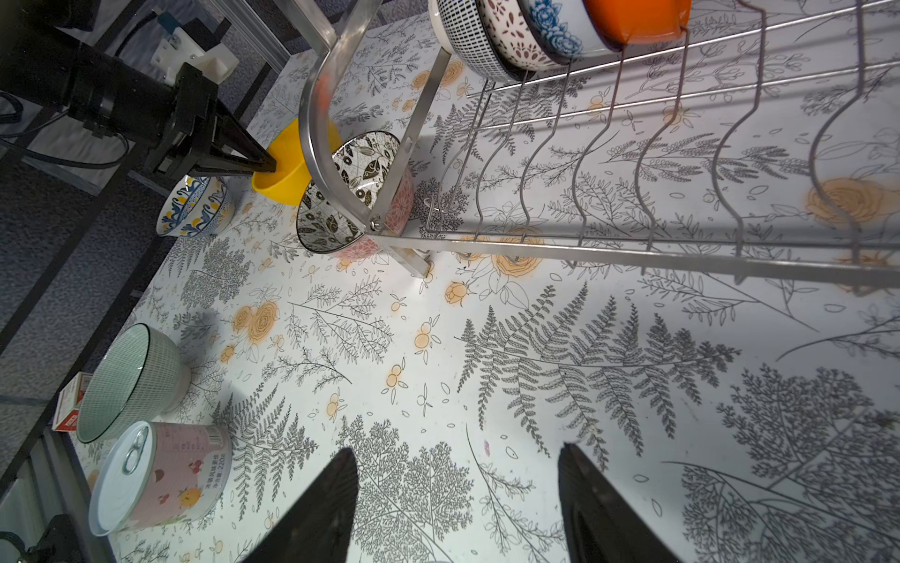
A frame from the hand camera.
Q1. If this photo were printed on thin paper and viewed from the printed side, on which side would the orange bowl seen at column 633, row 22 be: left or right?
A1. right

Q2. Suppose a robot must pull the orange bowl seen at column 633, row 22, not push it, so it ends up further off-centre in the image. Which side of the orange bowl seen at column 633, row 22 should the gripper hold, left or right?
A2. right

